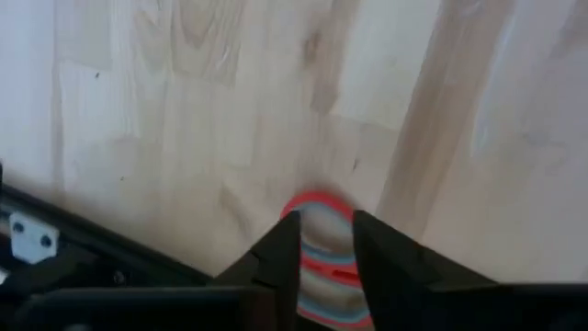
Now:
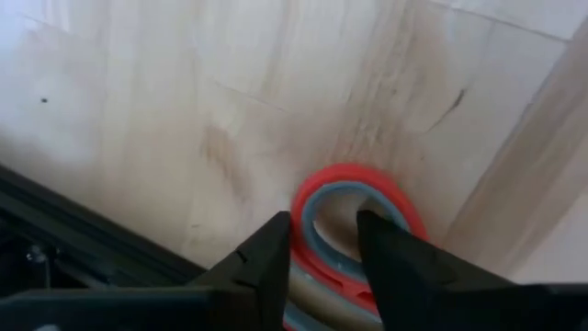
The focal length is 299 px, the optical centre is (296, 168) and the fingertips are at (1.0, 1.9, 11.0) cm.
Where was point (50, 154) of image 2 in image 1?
[123, 212]
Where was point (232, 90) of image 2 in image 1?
[235, 166]
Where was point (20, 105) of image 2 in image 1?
[106, 183]
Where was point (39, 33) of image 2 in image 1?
[119, 140]
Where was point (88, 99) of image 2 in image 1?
[148, 176]
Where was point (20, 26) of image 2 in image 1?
[110, 136]
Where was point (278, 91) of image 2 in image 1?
[260, 162]
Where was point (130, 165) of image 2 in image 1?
[176, 215]
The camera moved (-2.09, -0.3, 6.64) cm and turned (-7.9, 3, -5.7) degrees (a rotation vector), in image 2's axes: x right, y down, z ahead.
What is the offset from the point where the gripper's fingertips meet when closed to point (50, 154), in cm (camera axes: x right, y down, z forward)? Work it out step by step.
Match in image 1: (123, 212)
Lens distortion: small
Corrected for the turn = (123, 212) rotated by (7.9, -3, 5.7) degrees = (101, 153)
Disparity in x = 101 - 50 = 51 px
Pixels from centre = 101 - 296 = -195 px
Depth = (focal length * move right - pixels from centre * move ahead) / disparity = (299 * (-2.09) - (-195) * 6.64) / 51 = (-624.91 - (-1294.8)) / 51 = 669.89 / 51 = 13.1 cm
Right of the camera = (x - centre x) * depth / focal length = (50 - 296) * 13.1 / 299 = -10.8 cm
Down from the camera = (y - centre y) * depth / focal length = (154 - 168) * 13.1 / 299 = -0.6 cm
Offset = (right, down, depth) - fingertips = (-10.8, -0.6, 13.1) - (1.0, 1.9, 11.0) = (-11.8, -2.5, 2.1) cm
Between the fingers? no
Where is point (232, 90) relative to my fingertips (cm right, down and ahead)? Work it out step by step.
Match in image 1: (235, 166)
Lens distortion: small
Corrected for the turn = (235, 166) rotated by (7.9, -3, 5.7) degrees = (220, 117)
Disparity in y = 117 - 90 = 27 px
Pixels from centre = 117 - 168 = -51 px
Depth = (focal length * move down - pixels from centre * move ahead) / disparity = (299 * (-0.3) - (-51) * 6.64) / 27 = (-89.7 - (-338.64)) / 27 = 248.94 / 27 = 9.2 cm
Right of the camera = (x - centre x) * depth / focal length = (232 - 296) * 9.2 / 299 = -2.0 cm
Down from the camera = (y - centre y) * depth / focal length = (90 - 168) * 9.2 / 299 = -2.4 cm
Offset = (right, down, depth) - fingertips = (-2.0, -2.4, 9.2) - (1.0, 1.9, 11.0) = (-3.0, -4.3, -1.8) cm
Between the fingers? no
